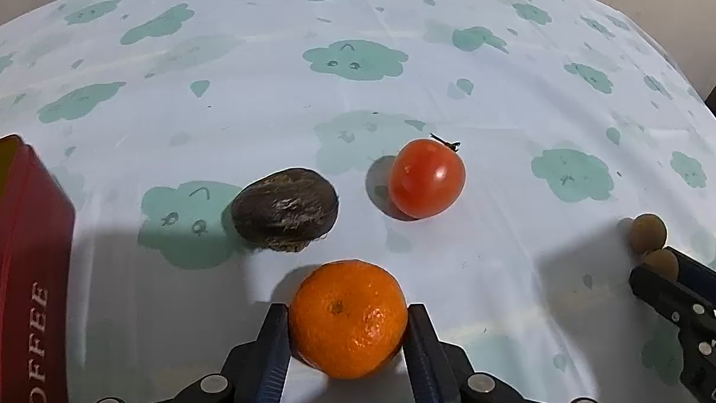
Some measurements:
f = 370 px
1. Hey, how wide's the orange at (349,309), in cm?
Best guess: 3.6 cm.
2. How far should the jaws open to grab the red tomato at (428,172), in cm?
The red tomato at (428,172): about 3.4 cm.
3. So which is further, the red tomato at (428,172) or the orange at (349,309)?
the red tomato
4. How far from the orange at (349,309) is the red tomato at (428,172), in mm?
Around 68 mm.
